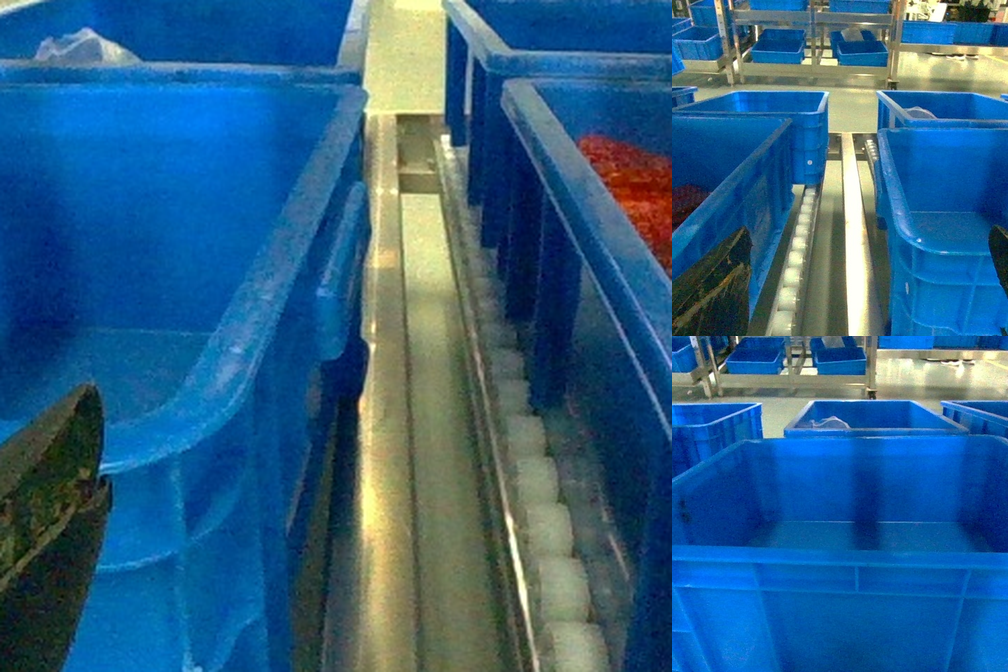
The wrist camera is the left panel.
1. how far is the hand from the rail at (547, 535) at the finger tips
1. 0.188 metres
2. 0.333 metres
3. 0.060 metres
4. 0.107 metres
2
